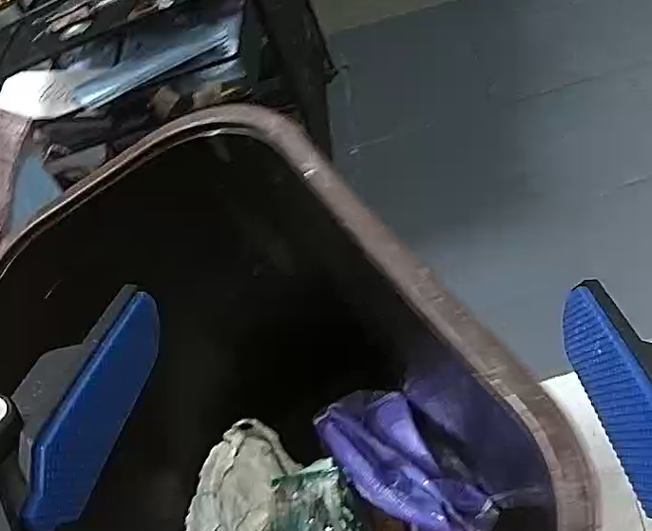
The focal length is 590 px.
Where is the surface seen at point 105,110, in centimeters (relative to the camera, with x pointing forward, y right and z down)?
(66.3, -27.2, -17.8)

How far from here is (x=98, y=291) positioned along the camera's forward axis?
339 millimetres

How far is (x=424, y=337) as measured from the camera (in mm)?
222

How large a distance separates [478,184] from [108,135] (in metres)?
0.664

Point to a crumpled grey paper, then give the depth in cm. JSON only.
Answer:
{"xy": [237, 503], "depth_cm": 39.8}

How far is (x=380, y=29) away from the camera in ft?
4.773

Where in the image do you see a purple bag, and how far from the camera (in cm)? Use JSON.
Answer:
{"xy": [408, 456], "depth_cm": 43.1}

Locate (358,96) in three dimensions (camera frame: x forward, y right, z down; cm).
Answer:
(131.2, 7.5, -38.9)

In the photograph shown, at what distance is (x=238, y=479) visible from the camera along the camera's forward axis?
420 millimetres

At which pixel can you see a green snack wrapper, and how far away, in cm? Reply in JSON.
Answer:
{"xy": [327, 522], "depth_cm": 38.0}

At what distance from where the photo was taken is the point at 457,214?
3.354 feet

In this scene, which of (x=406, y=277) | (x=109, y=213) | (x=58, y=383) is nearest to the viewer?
(x=58, y=383)

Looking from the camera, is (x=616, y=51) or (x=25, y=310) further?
(x=616, y=51)

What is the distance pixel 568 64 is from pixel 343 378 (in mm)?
992

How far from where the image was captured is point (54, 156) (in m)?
0.619

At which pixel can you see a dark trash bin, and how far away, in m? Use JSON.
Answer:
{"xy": [541, 437], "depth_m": 0.161}

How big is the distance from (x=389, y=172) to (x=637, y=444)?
107.5cm

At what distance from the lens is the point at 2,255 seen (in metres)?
0.292

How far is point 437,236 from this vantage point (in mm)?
1009

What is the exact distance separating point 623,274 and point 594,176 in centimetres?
21.6

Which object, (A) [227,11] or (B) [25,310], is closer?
(B) [25,310]
